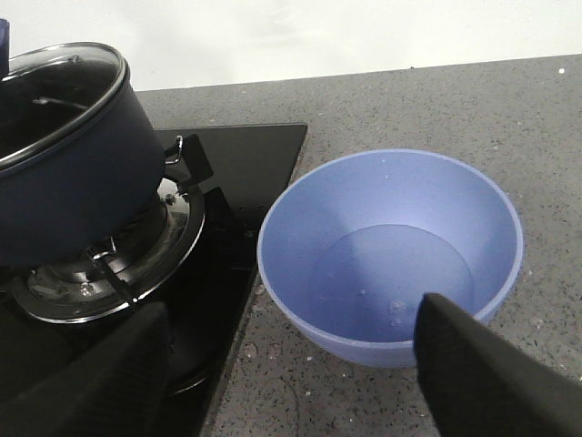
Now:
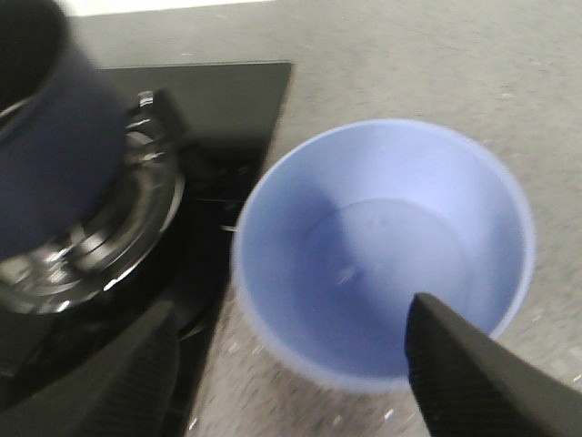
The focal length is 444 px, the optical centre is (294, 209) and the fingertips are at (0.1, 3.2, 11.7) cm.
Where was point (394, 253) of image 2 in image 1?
[402, 269]
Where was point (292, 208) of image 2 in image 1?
[306, 228]
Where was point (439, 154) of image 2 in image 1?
[440, 178]
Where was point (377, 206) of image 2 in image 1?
[385, 230]
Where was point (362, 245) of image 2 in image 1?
[372, 263]
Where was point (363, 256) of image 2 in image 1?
[373, 272]
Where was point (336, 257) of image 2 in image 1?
[348, 274]
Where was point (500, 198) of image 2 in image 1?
[496, 211]
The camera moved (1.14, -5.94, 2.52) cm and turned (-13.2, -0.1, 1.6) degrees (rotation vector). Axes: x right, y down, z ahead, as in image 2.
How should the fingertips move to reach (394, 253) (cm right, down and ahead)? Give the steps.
Same point in image 1: (402, 269)
Lens distortion: small
Corrected for the turn = (402, 269) rotated by (13.2, 0.1, -1.6) degrees = (403, 163)
Shift in y = 163 − 253 = -90 px
Pixels from centre = 163 − 209 = -46 px
Depth = (focal length × move down − pixels from centre × move ahead) ÷ shift = (444 × (-5.94) − (-46) × 2.52) ÷ (-90) = (-2637.36 − (-115.92)) ÷ (-90) = -2521.44 ÷ (-90) = 28.0 cm
Right of the camera = (x − centre x) × depth ÷ focal length = (394 − 294) × 28.0 ÷ 444 = 6.3 cm
Down from the camera = (y − centre y) × depth ÷ focal length = (253 − 209) × 28.0 ÷ 444 = 2.8 cm
Offset = (right, down, depth) − fingertips = (6.3, 2.8, 28.0) − (0.1, 3.2, 11.7) = (6.2, -0.4, 16.3) cm
If I closed now, would that point be between the fingertips? no
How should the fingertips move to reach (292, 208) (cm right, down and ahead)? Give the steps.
Same point in image 1: (306, 228)
Lens distortion: small
Corrected for the turn = (306, 228) rotated by (13.2, 0.1, -1.6) degrees = (306, 124)
Shift in y = 124 − 208 = -84 px
Pixels from centre = 124 − 209 = -85 px
Depth = (focal length × move down − pixels from centre × move ahead) ÷ shift = (444 × (-5.94) − (-85) × 2.52) ÷ (-84) = (-2637.36 − (-214.2)) ÷ (-84) = -2423.16 ÷ (-84) = 28.8 cm
Right of the camera = (x − centre x) × depth ÷ focal length = (292 − 294) × 28.8 ÷ 444 = -0.1 cm
Down from the camera = (y − centre y) × depth ÷ focal length = (208 − 209) × 28.8 ÷ 444 = -0.1 cm
Offset = (right, down, depth) − fingertips = (-0.1, -0.1, 28.8) − (0.1, 3.2, 11.7) = (-0.2, -3.3, 17.1) cm
If I closed now, would that point be between the fingertips? no
